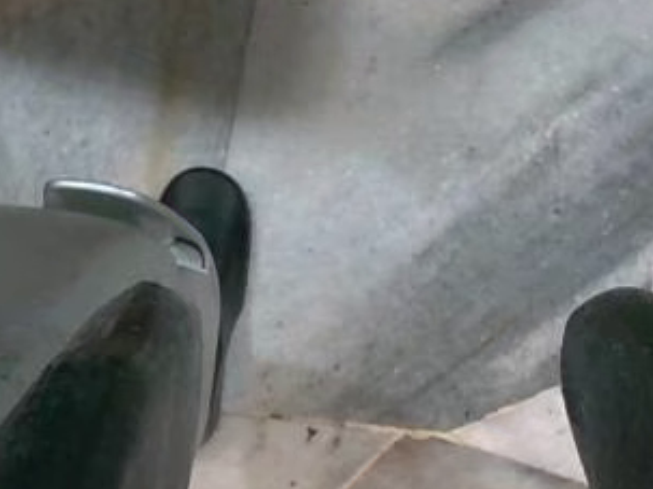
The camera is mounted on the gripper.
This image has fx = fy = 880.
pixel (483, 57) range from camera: 623 mm
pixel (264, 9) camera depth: 612 mm
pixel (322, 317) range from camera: 627 mm
